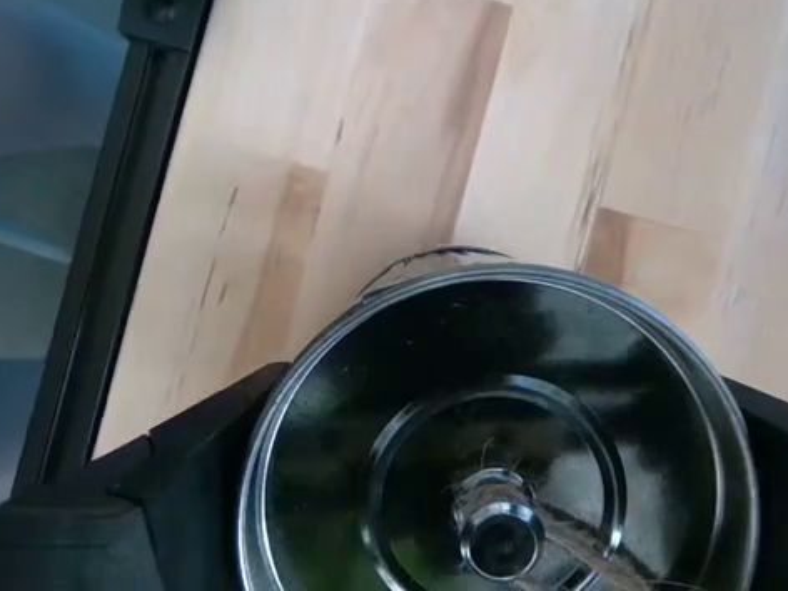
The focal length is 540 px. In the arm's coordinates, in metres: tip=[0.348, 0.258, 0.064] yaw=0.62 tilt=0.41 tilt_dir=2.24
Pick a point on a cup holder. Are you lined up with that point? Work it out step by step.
Cup holder: pixel (498, 433)
Where the gripper would land: (490, 381)
Gap right in the image ≈ -0.001 m
Gap up in the image ≈ -0.004 m
Image right, in the arm's axes = (cos(yaw), sin(yaw)) = (cos(0.62), sin(0.62)) = (0.814, 0.581)
Image up, in the arm's axes = (-sin(yaw), cos(yaw)) = (-0.581, 0.814)
Move = gap right × image right + gap up × image up = -0.001 × (0.814, 0.581) + (-0.004) × (-0.581, 0.814) = (0.002, -0.004) m
New position = tip + move = (0.348, 0.258) + (0.002, -0.004) = (0.350, 0.254) m
Length of the move = √(0.002² + (-0.004)²) = 0.004 m
Lined up (within 0.02 m)? 0.004 < 0.02, so yes
